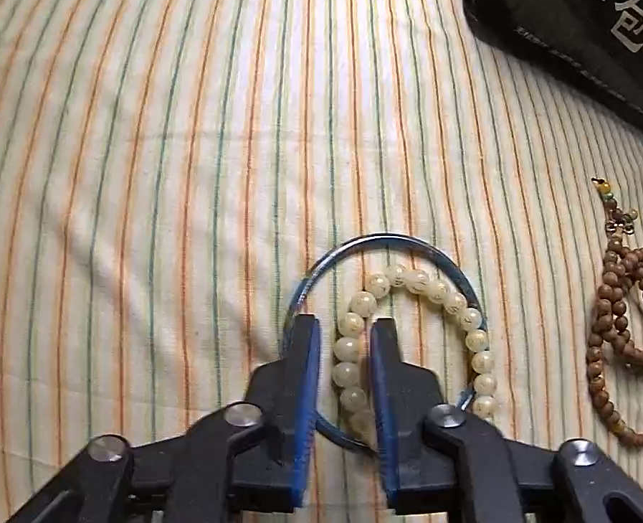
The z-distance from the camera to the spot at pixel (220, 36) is 6 in.
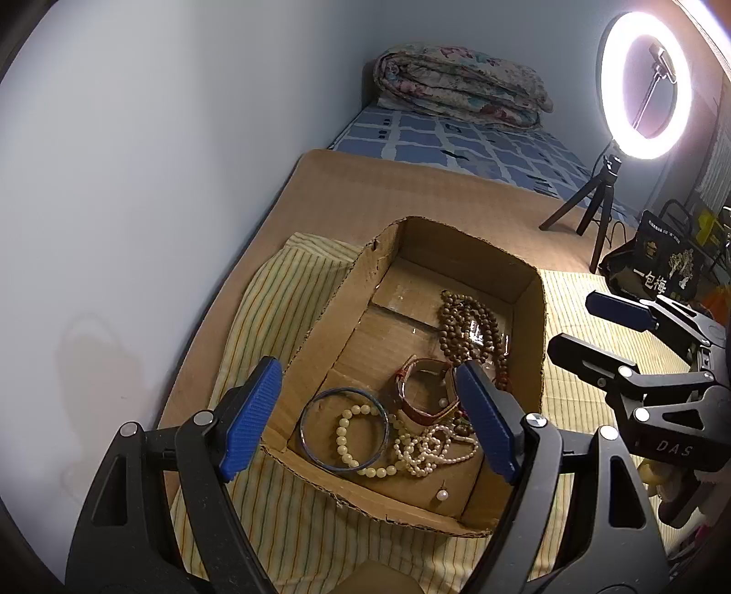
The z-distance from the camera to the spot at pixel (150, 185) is 7 in.
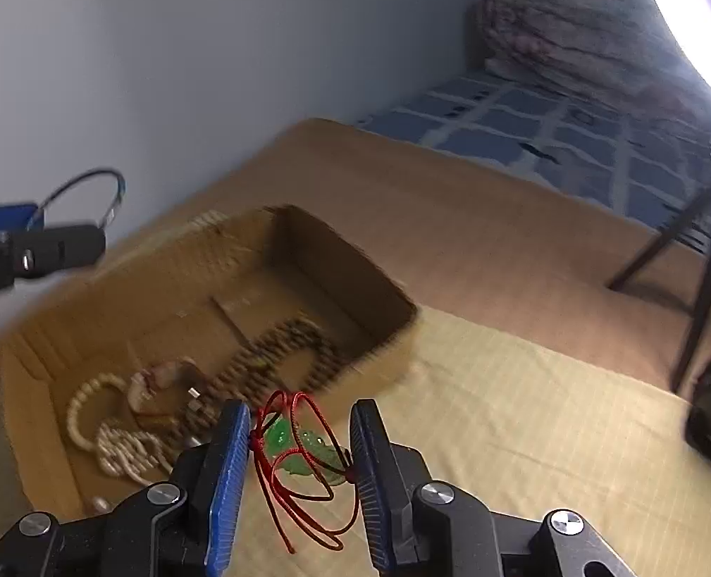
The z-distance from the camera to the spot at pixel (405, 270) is 16 in.
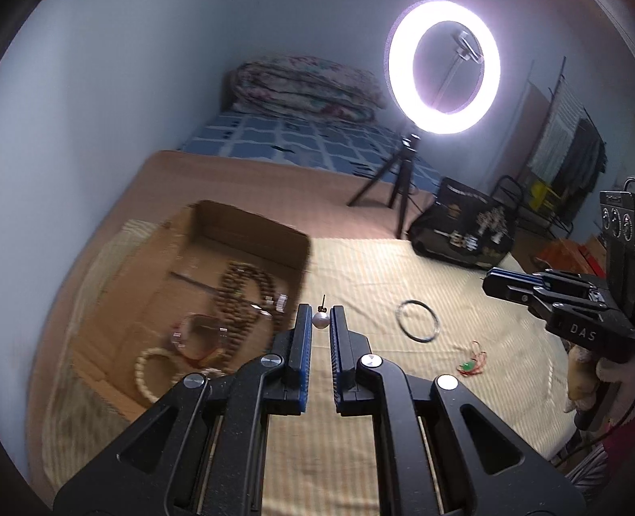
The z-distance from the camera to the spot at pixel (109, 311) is 7 in.
